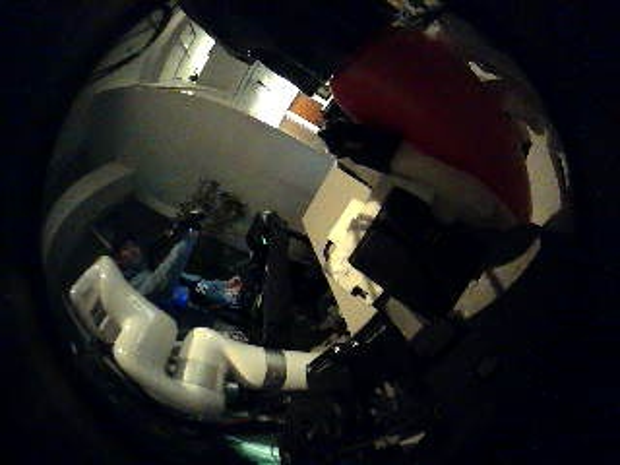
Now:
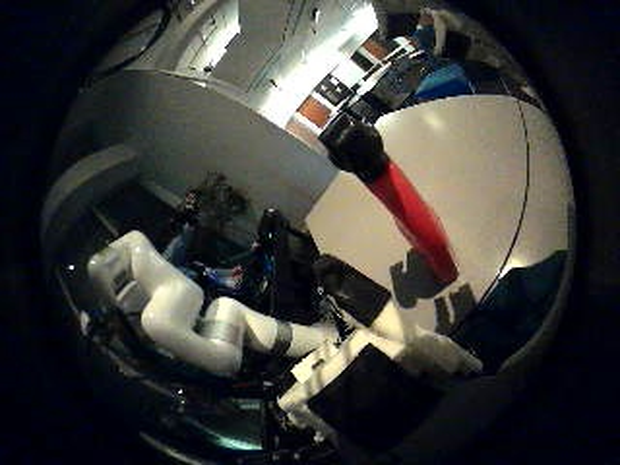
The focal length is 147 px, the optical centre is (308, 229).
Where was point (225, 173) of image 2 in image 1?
[219, 179]
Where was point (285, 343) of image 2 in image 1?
[280, 377]
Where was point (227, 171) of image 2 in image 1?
[221, 177]
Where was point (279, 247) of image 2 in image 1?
[275, 253]
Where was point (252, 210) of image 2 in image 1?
[250, 213]
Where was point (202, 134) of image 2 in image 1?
[192, 141]
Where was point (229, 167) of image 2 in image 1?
[224, 173]
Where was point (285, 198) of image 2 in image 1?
[283, 198]
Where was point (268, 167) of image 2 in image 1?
[262, 168]
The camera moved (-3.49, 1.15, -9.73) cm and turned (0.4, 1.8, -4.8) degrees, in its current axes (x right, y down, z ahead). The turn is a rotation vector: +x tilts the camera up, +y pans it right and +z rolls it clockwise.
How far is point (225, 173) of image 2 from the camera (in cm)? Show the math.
In image 1: (219, 179)
Lens distortion: too large to triangulate
Depth ≈ 175.2 cm
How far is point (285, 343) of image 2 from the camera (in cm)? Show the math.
In image 1: (280, 377)
Lens distortion: too large to triangulate
Depth ≈ 29.6 cm
